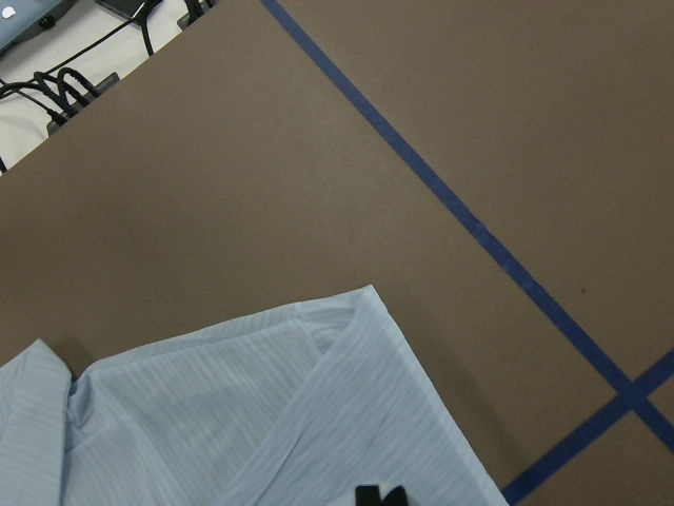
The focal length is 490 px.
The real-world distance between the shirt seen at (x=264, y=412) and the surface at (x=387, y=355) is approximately 8.4 centimeters.
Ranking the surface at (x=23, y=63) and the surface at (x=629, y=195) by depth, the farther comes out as the surface at (x=23, y=63).
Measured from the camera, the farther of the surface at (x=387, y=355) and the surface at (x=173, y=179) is the surface at (x=173, y=179).
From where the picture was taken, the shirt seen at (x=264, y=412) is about 29.9 centimeters away.
